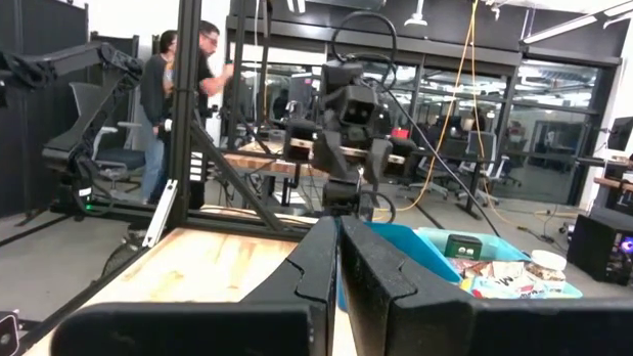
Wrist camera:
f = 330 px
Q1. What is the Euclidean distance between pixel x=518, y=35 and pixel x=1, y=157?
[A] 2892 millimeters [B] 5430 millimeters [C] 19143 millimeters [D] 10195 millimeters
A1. B

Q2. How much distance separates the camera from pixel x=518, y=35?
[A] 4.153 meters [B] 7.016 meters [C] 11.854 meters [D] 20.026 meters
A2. A

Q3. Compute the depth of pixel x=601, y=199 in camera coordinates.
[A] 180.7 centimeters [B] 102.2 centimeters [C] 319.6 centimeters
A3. C

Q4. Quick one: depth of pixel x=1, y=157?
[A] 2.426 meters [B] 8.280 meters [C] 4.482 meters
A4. A

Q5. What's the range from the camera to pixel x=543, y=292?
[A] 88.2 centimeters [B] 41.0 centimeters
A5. B

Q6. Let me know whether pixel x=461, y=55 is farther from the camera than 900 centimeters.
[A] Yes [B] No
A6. B

